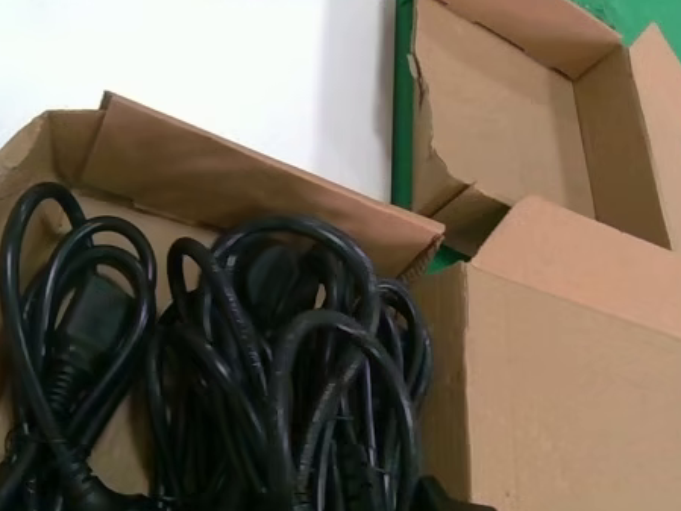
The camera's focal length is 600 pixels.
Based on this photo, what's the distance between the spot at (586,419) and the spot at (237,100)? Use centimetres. 25.7 cm.
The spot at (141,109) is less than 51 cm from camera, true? Yes.
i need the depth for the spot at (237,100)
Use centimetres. 35.3 cm.
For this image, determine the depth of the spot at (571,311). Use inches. 13.0 in.
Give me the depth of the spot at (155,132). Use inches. 9.7 in.
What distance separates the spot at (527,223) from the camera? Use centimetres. 32.6 cm.
